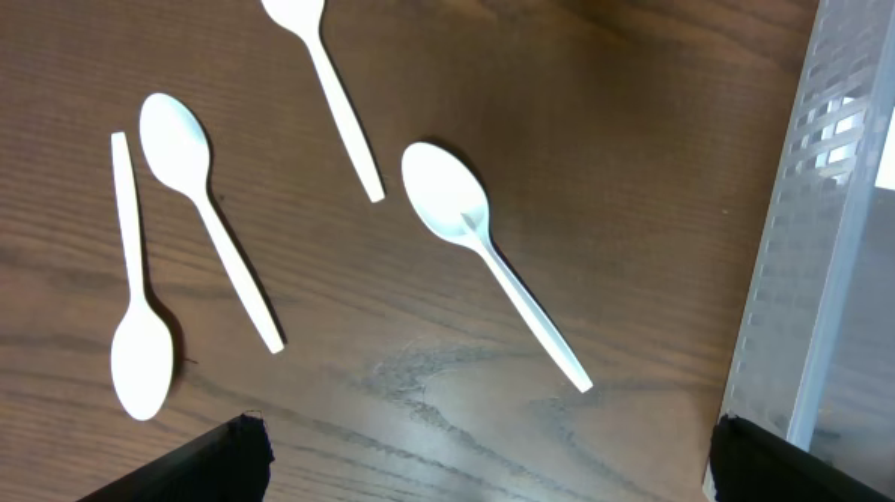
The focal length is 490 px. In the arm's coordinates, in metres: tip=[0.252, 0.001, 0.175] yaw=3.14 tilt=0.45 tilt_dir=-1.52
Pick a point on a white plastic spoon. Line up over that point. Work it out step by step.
White plastic spoon: pixel (142, 347)
Going straight down, the gripper lands at: (492, 326)
Gap right in the image ≈ -0.204 m
Gap up in the image ≈ -0.014 m
Image right, in the arm's axes = (cos(yaw), sin(yaw)) = (cos(3.14), sin(3.14)) = (-1.000, 0.002)
Image up, in the arm's axes = (-sin(yaw), cos(yaw)) = (-0.002, -1.000)
Move = gap right · image right + gap up · image up = -0.204 · (-1.000, 0.002) + (-0.014) · (-0.002, -1.000) = (0.204, 0.014) m
New position = tip + move = (0.252, 0.001) + (0.204, 0.014) = (0.456, 0.015) m
Distance to move = √(0.204² + 0.014²) = 0.204 m
Lined up before the move (within 0.02 m)? 0.204 ≥ 0.02, so no
